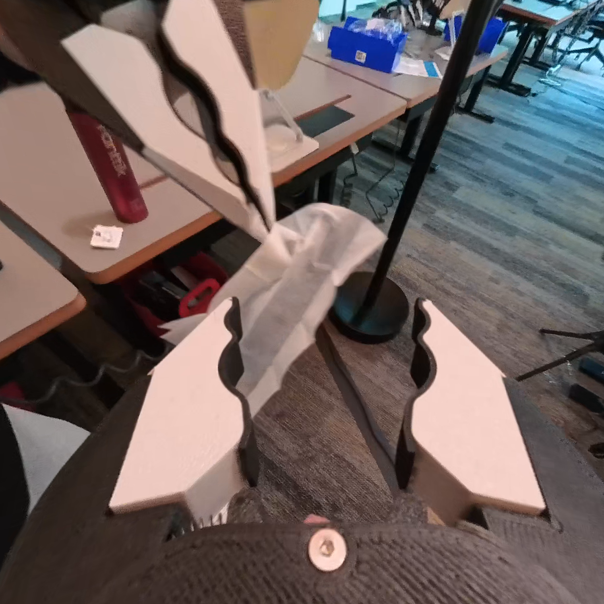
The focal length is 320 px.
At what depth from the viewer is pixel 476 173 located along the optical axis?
2.44 m

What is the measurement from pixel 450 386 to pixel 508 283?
1.97 meters

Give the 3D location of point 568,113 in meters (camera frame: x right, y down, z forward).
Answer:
(2.866, -2.003, 3.368)

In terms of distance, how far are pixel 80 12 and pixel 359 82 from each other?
1.40m

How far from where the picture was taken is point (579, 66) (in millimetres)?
4437

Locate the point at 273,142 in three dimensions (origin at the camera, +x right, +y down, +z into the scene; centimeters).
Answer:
(-7.1, -43.4, 93.2)

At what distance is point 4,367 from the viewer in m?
0.62

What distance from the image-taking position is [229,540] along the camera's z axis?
0.05 meters

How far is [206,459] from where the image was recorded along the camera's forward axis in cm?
6.6

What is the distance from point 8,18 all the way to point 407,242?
6.191 ft

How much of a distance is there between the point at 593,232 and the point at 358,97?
199.2 cm

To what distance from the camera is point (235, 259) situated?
168.0cm

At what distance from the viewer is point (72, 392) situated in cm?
121.1

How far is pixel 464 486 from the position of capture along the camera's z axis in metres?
0.06

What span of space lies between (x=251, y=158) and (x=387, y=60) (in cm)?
153.5

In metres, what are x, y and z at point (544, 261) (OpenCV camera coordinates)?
(1.466, -0.238, 1.833)

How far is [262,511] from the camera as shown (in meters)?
0.97

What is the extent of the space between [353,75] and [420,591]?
160.0 centimetres
